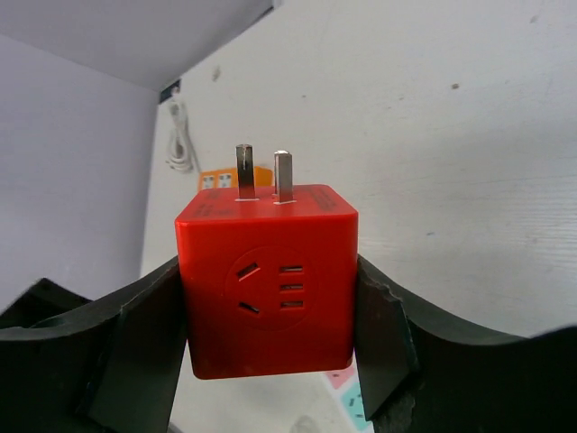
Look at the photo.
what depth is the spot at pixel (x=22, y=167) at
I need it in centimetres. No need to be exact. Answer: 71 centimetres
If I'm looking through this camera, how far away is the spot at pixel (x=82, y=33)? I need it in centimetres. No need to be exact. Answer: 68 centimetres
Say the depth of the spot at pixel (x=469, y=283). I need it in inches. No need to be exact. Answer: 12 inches
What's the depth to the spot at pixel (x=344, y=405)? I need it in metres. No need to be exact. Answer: 0.34 metres
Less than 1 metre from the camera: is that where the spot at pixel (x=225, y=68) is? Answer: yep
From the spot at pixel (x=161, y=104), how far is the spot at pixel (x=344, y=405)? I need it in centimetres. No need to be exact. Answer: 78 centimetres
